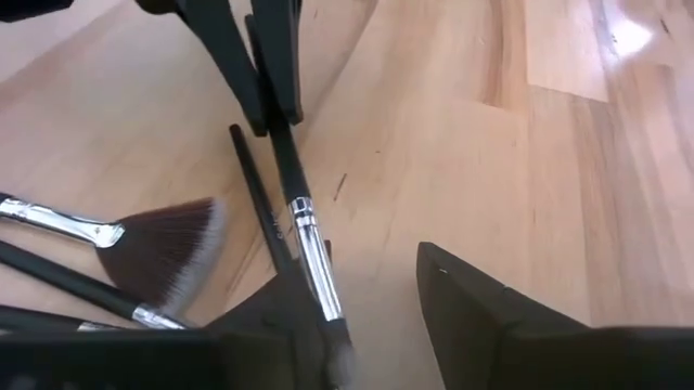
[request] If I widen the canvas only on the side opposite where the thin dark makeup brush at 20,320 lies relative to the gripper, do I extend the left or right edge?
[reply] Right
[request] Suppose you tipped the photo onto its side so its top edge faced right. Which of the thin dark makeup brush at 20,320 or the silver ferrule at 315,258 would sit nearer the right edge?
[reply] The silver ferrule
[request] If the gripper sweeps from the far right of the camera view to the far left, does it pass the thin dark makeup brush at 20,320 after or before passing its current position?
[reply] After
